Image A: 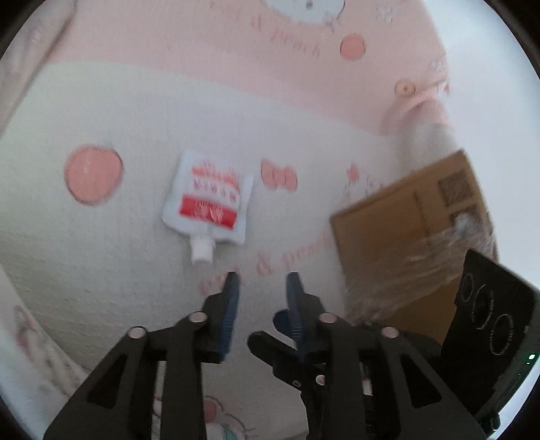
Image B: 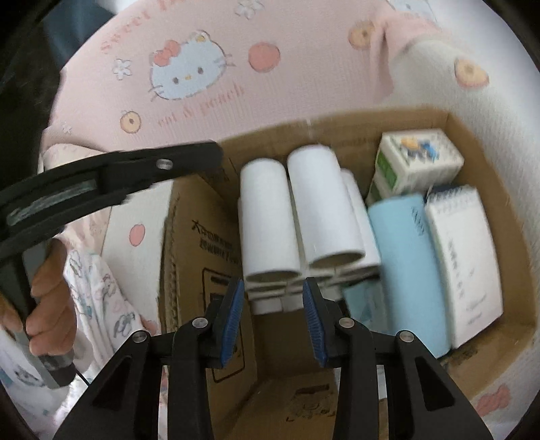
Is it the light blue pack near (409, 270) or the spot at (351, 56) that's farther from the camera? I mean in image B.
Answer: spot at (351, 56)
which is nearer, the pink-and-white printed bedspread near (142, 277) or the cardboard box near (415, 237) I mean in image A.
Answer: pink-and-white printed bedspread
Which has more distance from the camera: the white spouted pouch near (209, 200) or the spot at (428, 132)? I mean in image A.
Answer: spot at (428, 132)
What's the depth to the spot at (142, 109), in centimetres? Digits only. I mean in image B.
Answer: 34.7
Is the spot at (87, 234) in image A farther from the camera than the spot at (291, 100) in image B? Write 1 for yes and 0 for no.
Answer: 0
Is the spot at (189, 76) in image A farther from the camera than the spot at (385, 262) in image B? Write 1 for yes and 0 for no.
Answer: 1
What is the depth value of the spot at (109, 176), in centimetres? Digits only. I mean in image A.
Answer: 13.3
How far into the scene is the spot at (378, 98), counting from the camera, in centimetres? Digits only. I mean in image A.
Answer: 37.7
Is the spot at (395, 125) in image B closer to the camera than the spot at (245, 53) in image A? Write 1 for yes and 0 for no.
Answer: 1
